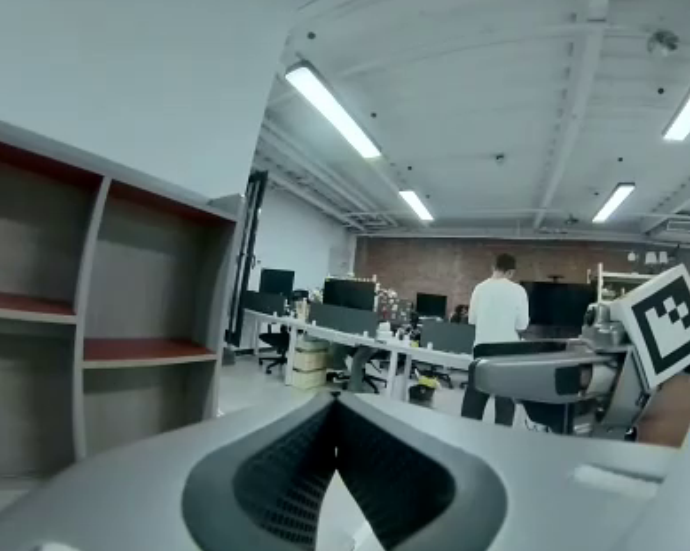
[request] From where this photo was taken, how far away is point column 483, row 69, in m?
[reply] 1.563
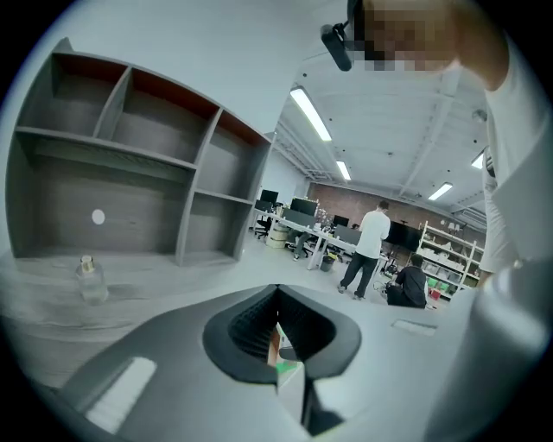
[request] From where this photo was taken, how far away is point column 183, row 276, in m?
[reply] 0.341
